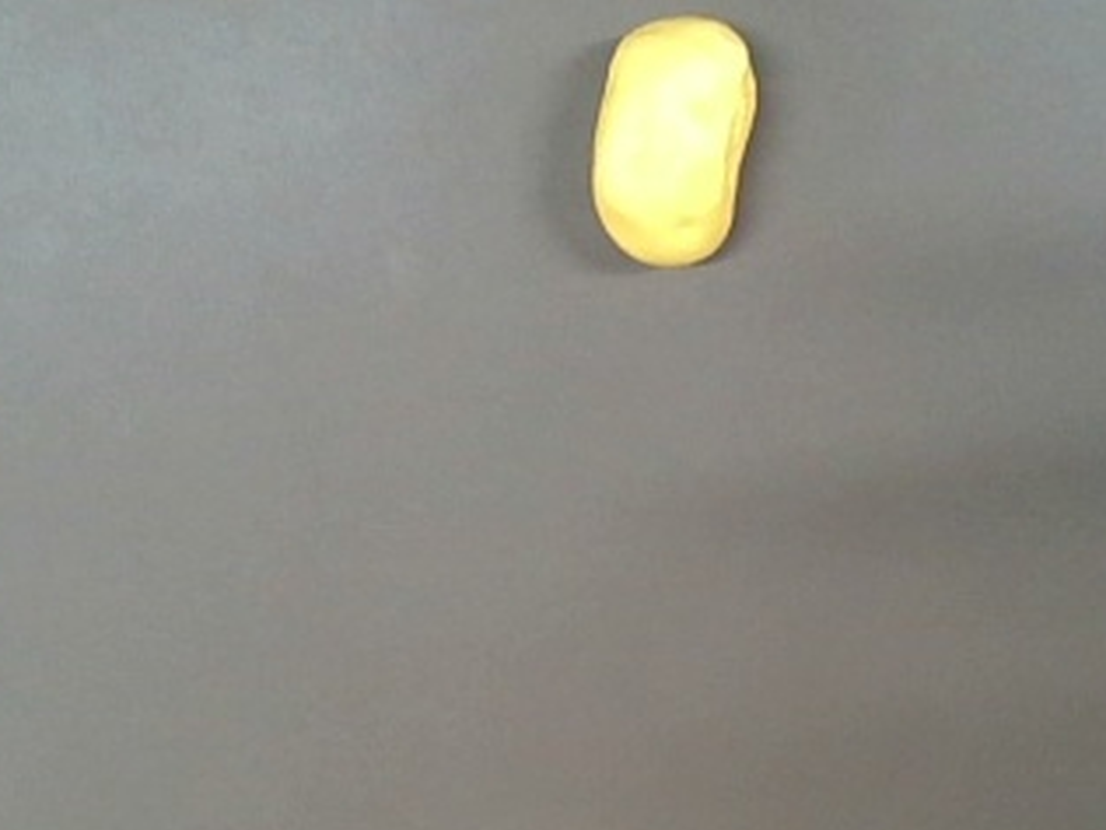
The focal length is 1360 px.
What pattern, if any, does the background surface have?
It is plain, with only faint, soft shading.
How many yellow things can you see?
There is one yellow thing.
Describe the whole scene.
A rounded, oblong yellow item that looks like a potato lies on a plain grey surface. It is near the top of the view, a little right of the middle. The rest of the surface is empty.
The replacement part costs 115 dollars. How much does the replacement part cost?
115 dollars
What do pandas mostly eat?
Bamboo
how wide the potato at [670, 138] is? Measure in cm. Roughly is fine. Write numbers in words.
six centimetres
